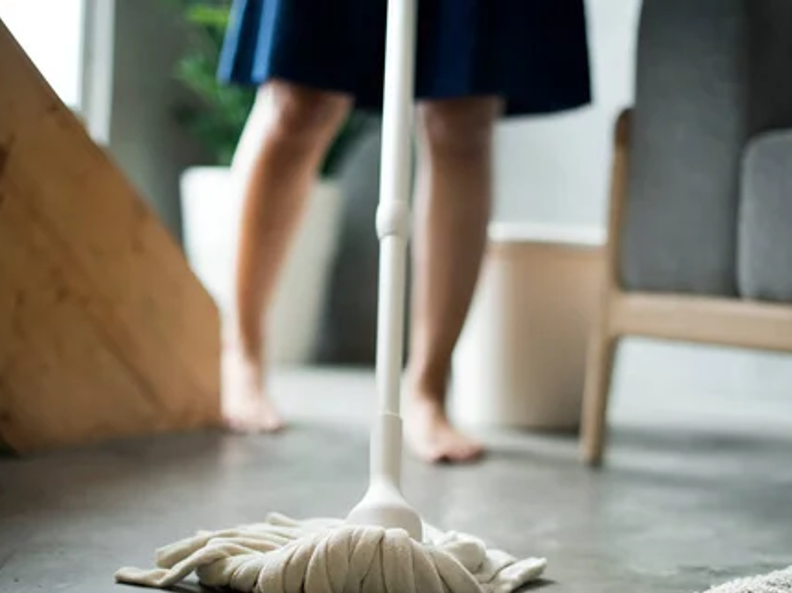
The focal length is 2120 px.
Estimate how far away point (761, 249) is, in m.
2.49
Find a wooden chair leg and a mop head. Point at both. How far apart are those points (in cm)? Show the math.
Wooden chair leg: at (597, 396), depth ≈ 266.2 cm
Mop head: at (345, 566), depth ≈ 184.2 cm
Gap across the image ≈ 32.8 cm
Depth gap = 266.2 - 184.2 = 82.0 cm
Total distance = sqrt(gap across the image^2 + depth gap^2) = sqrt(32.8^2 + 82.0^2) = 88.3 cm
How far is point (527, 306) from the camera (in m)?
2.95
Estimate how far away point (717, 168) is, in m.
2.55
